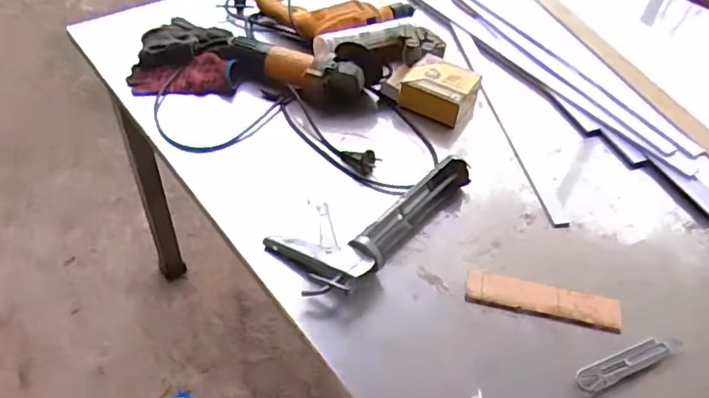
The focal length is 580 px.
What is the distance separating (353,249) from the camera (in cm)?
74.6

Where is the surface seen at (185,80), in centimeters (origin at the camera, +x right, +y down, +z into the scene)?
(-29.2, -20.5, 99.6)

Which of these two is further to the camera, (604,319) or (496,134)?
(496,134)

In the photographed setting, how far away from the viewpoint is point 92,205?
5.845 feet

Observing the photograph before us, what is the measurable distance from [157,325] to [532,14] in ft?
3.961

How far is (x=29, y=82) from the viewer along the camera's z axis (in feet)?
7.089

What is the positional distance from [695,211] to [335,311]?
0.567 meters

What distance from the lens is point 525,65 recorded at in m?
1.102

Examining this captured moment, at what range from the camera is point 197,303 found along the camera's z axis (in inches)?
61.96

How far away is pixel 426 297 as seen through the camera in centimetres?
74.8

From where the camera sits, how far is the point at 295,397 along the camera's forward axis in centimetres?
142.6

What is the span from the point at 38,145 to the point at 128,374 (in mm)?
986

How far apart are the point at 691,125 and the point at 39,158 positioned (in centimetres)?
189.8

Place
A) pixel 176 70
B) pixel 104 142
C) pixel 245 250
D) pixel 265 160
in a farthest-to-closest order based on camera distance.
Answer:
pixel 104 142 > pixel 176 70 > pixel 265 160 > pixel 245 250

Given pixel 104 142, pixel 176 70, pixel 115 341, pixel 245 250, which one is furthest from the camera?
pixel 104 142

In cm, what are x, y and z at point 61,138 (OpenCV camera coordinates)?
(-102.3, -21.2, 201.1)

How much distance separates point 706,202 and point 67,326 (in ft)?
4.845

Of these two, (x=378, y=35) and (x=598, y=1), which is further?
(x=598, y=1)

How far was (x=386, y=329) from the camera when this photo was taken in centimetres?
72.9

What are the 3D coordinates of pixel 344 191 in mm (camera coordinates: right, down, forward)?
(-15, -11, 866)

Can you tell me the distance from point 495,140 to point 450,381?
44.0 cm

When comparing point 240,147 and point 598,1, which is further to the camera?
point 598,1

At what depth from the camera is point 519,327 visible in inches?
28.37
